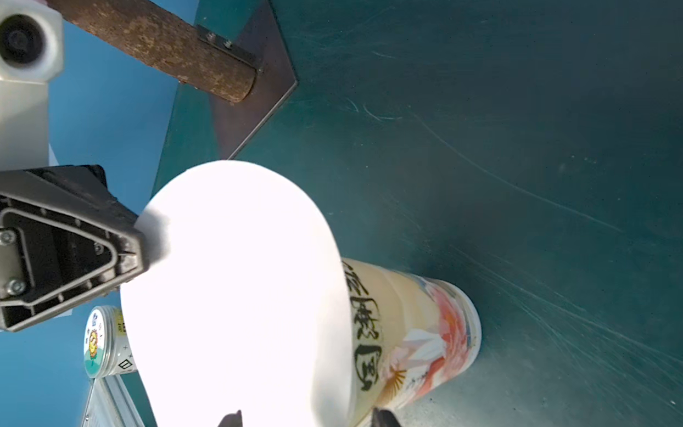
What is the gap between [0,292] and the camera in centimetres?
13.1

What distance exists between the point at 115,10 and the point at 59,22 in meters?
0.221

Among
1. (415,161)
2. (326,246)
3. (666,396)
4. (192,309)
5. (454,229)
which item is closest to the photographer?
(326,246)

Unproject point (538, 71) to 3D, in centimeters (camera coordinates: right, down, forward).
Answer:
(12.1, -8.2, 25.2)

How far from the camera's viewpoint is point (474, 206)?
26.1 centimetres

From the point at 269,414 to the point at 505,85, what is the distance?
241 millimetres

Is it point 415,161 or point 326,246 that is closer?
point 326,246

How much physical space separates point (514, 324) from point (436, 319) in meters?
0.077

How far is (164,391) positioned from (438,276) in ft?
0.618

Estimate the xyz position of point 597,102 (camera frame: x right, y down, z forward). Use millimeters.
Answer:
(142, -57, 230)

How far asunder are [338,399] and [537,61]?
0.238 m

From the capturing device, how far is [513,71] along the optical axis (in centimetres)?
26.2

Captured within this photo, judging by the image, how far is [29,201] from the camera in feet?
0.434

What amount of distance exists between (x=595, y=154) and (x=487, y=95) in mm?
76

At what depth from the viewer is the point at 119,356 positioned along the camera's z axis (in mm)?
436

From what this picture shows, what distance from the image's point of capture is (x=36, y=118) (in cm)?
14.0

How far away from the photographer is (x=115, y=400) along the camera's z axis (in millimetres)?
564

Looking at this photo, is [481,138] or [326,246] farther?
[481,138]

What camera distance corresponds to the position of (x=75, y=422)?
0.661 metres

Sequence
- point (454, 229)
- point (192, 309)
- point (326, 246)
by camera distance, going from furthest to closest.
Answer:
1. point (454, 229)
2. point (192, 309)
3. point (326, 246)

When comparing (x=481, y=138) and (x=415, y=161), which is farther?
(x=415, y=161)

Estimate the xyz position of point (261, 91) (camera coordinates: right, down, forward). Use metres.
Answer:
(-0.096, -0.132, 0.433)

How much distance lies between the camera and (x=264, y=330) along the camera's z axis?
11.8 centimetres
